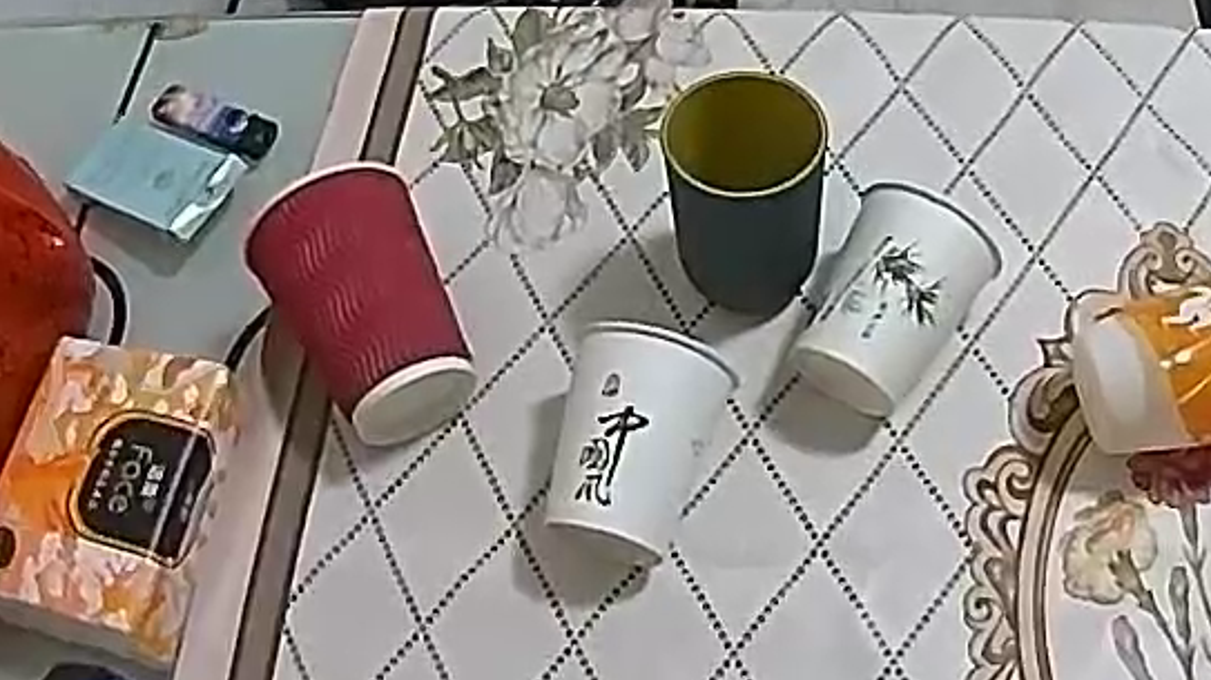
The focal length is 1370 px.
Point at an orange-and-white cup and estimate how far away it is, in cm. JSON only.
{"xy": [1196, 360], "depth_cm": 56.1}
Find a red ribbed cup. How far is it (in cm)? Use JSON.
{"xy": [342, 259], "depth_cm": 60.0}
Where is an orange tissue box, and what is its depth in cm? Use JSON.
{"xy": [94, 522], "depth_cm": 55.1}
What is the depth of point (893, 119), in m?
0.731
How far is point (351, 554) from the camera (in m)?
0.601
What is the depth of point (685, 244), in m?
0.638
